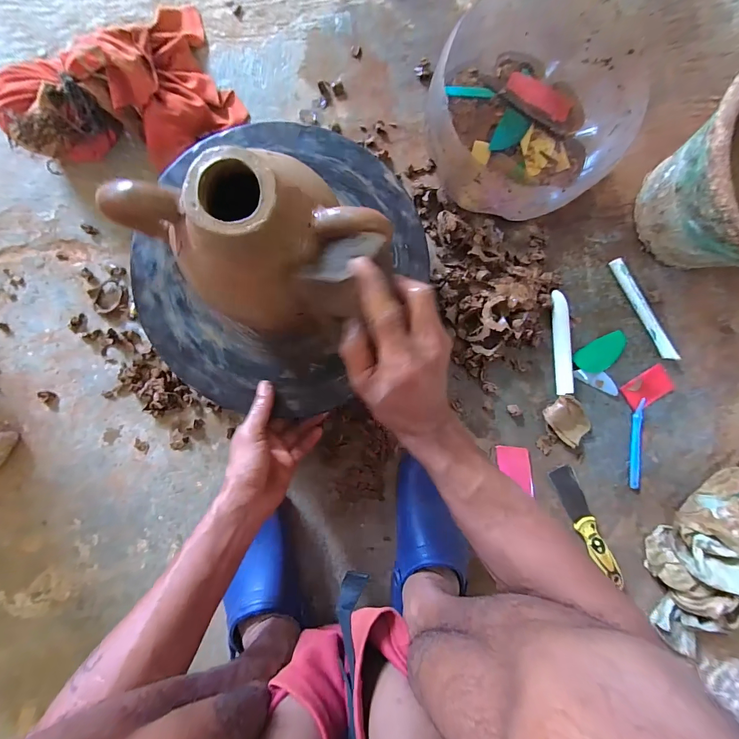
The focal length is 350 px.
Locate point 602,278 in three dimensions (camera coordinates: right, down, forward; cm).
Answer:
(35.3, -14.0, 53.6)

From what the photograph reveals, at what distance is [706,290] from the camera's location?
0.54 meters

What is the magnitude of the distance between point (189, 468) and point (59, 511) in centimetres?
18.6

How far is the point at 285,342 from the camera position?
416mm

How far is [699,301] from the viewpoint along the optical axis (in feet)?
1.78

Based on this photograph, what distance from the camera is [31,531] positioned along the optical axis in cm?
49.4

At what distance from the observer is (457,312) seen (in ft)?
1.67

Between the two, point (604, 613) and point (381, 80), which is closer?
point (604, 613)

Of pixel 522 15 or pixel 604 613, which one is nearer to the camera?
pixel 604 613

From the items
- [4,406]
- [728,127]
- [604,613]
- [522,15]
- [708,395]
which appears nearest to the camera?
[604,613]

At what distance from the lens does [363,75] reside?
0.49 meters

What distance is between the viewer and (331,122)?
19.41 inches

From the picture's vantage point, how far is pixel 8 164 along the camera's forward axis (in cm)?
46.4

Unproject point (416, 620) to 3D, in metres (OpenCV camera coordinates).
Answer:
(0.052, 0.277, 0.404)

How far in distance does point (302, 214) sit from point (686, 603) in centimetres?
71.5

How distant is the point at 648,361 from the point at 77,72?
835 millimetres

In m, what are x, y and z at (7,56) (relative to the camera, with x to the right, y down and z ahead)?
(-0.480, -0.416, 0.451)

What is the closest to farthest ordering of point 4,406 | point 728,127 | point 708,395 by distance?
1. point 728,127
2. point 4,406
3. point 708,395

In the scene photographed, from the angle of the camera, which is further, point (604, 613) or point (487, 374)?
point (487, 374)

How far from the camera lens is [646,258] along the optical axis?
539 mm

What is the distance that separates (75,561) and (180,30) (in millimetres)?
744

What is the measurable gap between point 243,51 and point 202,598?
672mm

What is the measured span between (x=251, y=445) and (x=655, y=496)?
1.952 ft
